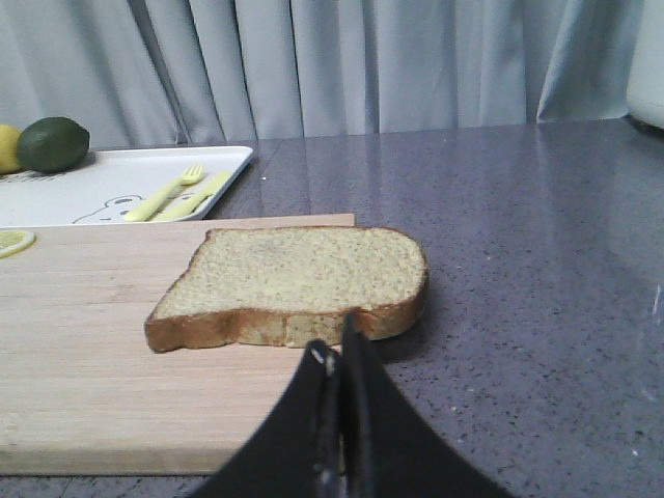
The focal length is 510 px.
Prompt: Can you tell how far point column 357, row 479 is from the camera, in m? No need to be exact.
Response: Point column 357, row 479 sits about 0.07m away.

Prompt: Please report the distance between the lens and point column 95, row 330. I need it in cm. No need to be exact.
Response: Estimated at 28cm.

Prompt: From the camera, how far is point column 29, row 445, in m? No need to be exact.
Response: That's 0.21m.

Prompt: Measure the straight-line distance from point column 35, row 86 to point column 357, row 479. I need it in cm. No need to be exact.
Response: About 84cm apart.

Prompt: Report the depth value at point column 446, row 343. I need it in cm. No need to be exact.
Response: About 27cm.

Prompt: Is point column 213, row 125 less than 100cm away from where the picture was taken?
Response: yep

